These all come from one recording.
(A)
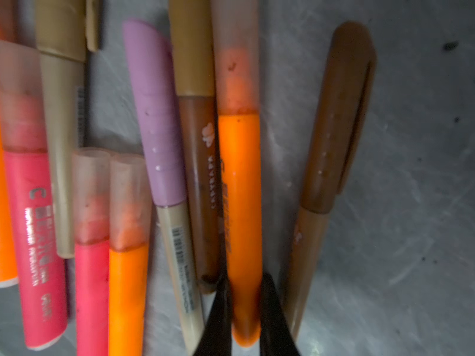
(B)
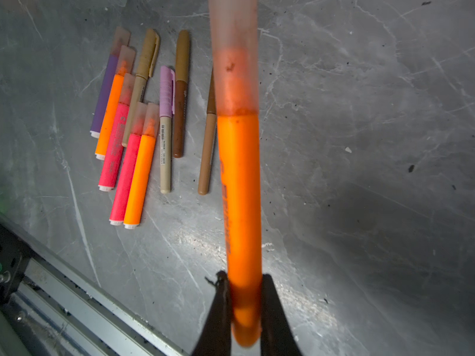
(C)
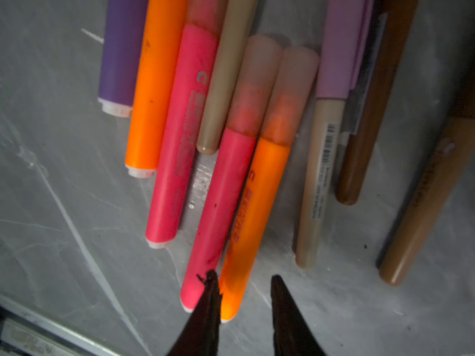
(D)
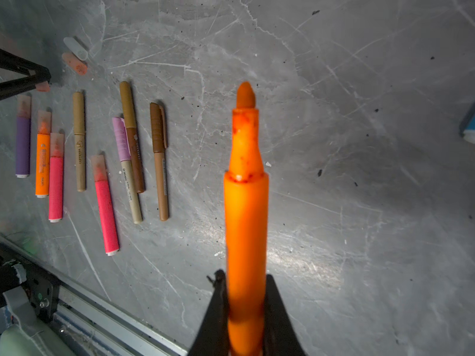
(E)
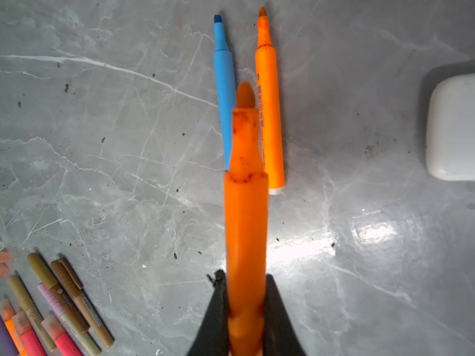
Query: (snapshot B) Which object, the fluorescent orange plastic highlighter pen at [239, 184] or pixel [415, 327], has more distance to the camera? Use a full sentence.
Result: Comparing how far the fluorescent orange plastic highlighter pen at [239, 184] and pixel [415, 327] are from the camera, the farther is pixel [415, 327].
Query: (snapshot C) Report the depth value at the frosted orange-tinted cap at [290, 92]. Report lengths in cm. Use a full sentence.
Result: Measured from the camera, the frosted orange-tinted cap at [290, 92] is 8.0 cm away.
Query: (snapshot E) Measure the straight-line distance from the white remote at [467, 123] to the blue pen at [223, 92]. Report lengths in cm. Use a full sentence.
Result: The actual distance between the white remote at [467, 123] and the blue pen at [223, 92] is close to 14.6 cm.
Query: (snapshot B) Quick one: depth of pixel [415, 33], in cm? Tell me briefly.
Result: The scene depth at pixel [415, 33] is 17.3 cm.
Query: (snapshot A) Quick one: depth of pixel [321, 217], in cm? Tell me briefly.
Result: The distance between the lens and pixel [321, 217] is 7.5 cm.
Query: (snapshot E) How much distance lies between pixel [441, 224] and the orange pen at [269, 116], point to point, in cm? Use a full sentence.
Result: Measured in 3D, the distance from pixel [441, 224] to the orange pen at [269, 116] is 13.2 cm.
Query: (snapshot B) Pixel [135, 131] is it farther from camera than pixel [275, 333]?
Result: yes
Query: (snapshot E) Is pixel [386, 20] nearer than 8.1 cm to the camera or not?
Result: no
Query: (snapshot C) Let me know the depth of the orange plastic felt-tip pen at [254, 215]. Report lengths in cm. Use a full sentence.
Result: Measured from the camera, the orange plastic felt-tip pen at [254, 215] is 9.3 cm away.
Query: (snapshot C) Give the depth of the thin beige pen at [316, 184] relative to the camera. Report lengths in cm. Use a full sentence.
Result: The camera is separated from the thin beige pen at [316, 184] by 9.0 cm.
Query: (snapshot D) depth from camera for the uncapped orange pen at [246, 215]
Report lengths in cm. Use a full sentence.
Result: The uncapped orange pen at [246, 215] lies at roughly 6.4 cm from the camera.
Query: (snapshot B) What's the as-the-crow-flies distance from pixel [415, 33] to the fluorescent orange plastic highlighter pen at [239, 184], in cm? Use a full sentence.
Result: The vector from pixel [415, 33] to the fluorescent orange plastic highlighter pen at [239, 184] has a length of 22.8 cm.
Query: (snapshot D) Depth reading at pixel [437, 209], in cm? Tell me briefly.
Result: Pixel [437, 209] sits 15.9 cm from the camera.
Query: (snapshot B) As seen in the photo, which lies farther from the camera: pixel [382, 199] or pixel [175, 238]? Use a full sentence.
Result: Between pixel [382, 199] and pixel [175, 238], the one lying at greater depth is pixel [175, 238].
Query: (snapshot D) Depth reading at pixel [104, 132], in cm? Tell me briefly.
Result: The distance between the lens and pixel [104, 132] is 29.3 cm.
